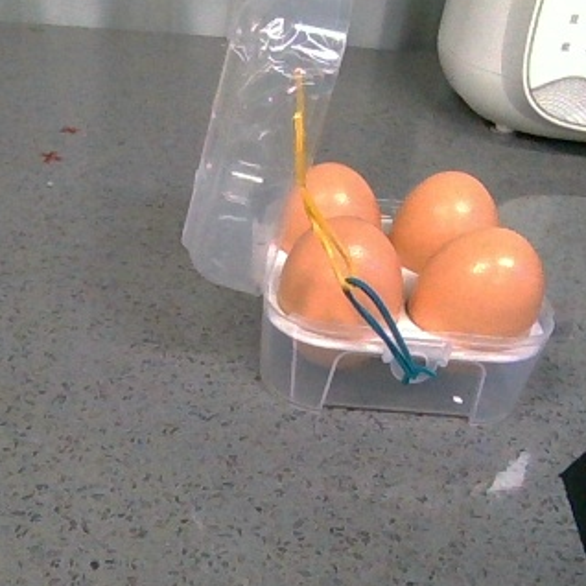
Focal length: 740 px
> how wide would u say the brown egg at pixel (481, 286) is
(A) 18 centimeters
(B) 4 centimeters
(C) 8 centimeters
B
> Guess how far the brown egg at pixel (481, 286) is from the lens.
(A) 58 centimeters
(B) 23 centimeters
(C) 37 centimeters
B
